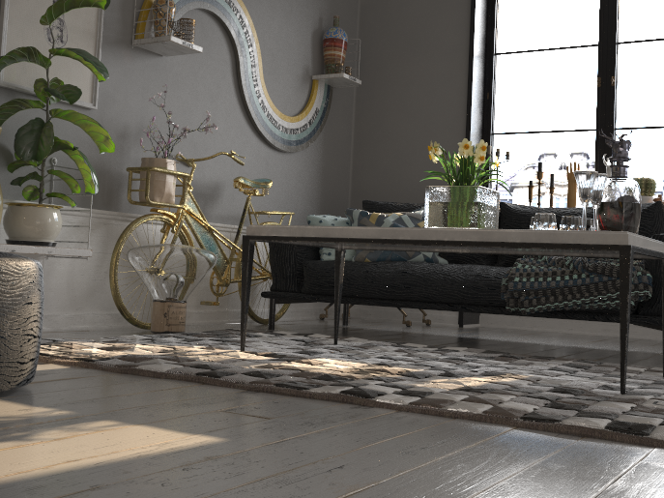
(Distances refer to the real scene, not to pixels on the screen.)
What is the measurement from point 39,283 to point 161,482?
1.02m

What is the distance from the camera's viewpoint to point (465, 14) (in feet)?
19.9

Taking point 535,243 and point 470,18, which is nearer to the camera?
point 535,243

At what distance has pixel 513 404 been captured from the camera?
87.0 inches

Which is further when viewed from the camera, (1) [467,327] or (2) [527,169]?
(2) [527,169]

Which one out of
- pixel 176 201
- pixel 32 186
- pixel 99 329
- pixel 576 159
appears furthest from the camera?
pixel 576 159

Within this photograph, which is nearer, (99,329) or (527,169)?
(99,329)

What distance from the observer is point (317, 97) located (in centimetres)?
600

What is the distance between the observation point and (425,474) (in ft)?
4.93

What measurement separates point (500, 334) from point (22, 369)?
373 cm

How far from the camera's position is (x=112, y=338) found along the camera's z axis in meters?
3.65

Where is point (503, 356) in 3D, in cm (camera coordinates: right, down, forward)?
(73, 45, 363)

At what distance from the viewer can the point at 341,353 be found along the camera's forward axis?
347 centimetres

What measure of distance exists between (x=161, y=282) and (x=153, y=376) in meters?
1.53

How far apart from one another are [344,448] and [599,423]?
2.16 feet

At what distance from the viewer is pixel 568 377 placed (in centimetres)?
298

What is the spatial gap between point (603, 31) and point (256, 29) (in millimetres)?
2361

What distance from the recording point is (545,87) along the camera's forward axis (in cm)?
3741

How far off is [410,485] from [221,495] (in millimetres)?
314

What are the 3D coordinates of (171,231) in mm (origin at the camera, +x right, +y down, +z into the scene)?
(-836, -92, 4484)

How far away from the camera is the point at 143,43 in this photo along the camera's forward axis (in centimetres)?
446

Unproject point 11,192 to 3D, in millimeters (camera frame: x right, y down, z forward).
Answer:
(-1451, -255, 3899)

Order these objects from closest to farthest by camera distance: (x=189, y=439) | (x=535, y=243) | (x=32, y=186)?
1. (x=189, y=439)
2. (x=535, y=243)
3. (x=32, y=186)
